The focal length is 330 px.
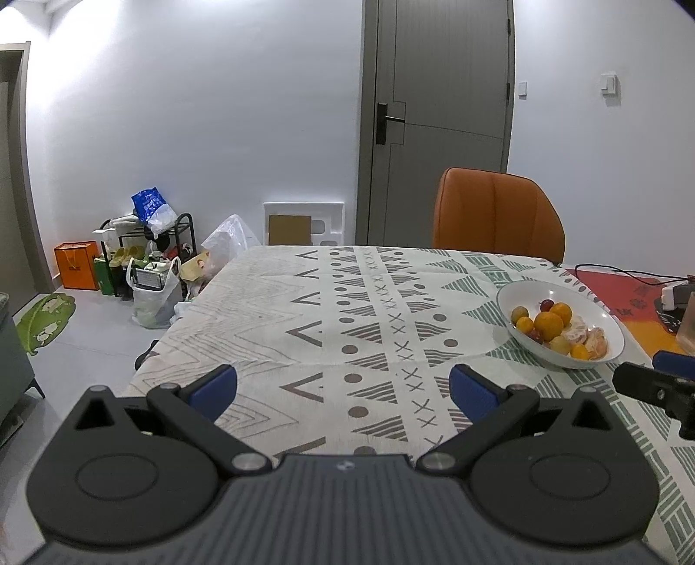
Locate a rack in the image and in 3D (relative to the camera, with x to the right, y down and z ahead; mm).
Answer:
[178, 230], at (-945, -341, 1643)

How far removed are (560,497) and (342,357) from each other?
32.0cm

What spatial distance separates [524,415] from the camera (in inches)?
2.93

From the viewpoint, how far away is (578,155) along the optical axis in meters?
1.023

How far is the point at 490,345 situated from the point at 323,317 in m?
0.216

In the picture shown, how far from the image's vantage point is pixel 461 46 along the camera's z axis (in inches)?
53.05

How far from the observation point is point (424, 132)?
1596 millimetres

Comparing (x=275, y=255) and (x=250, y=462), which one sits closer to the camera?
(x=250, y=462)

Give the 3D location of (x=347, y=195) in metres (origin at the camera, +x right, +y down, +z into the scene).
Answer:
(0.013, -0.531, 1.761)

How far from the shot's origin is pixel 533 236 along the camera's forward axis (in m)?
0.883

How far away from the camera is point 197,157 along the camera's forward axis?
5.335 ft

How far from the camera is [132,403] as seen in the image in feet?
0.258

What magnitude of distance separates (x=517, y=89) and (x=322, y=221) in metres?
1.410

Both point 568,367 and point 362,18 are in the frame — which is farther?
point 362,18

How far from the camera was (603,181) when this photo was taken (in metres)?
0.904

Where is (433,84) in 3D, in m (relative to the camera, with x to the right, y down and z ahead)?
(0.484, -1.126, 1.465)

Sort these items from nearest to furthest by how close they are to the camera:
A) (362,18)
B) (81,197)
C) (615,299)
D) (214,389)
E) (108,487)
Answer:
(108,487) < (214,389) < (615,299) < (362,18) < (81,197)

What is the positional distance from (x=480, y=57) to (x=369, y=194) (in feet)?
3.572
